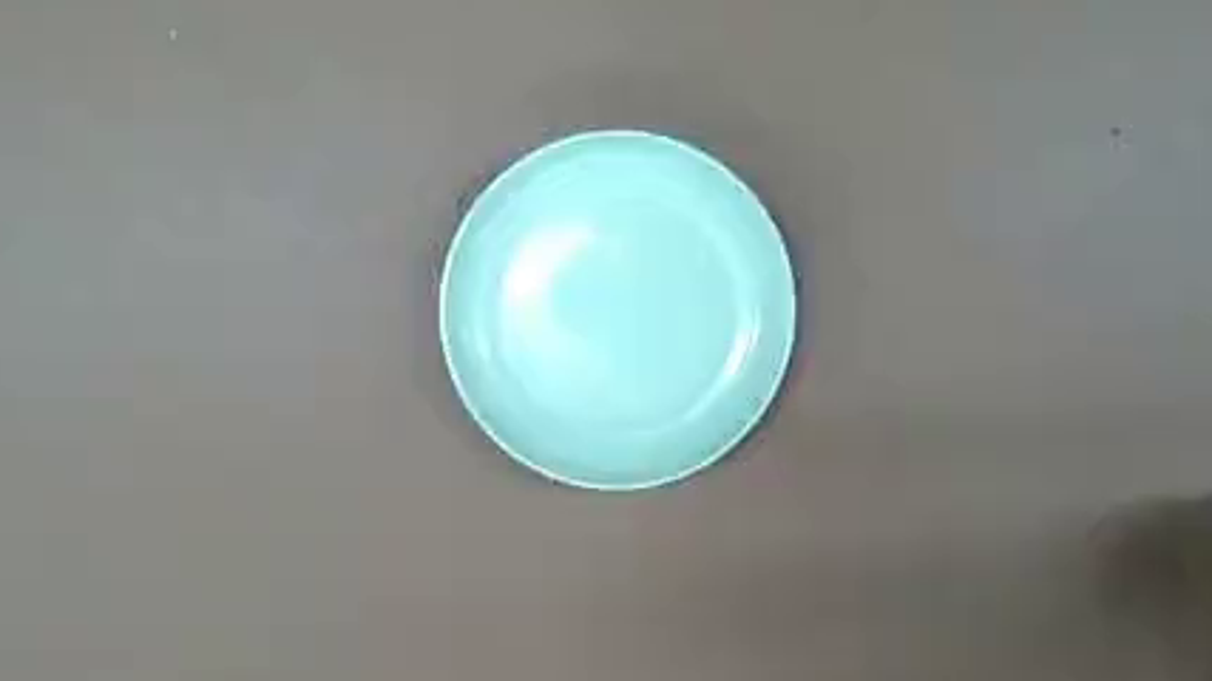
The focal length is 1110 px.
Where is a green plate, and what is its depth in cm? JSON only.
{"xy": [617, 273], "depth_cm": 63.4}
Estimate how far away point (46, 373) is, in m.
0.652
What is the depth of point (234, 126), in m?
0.628
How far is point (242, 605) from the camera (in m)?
0.675
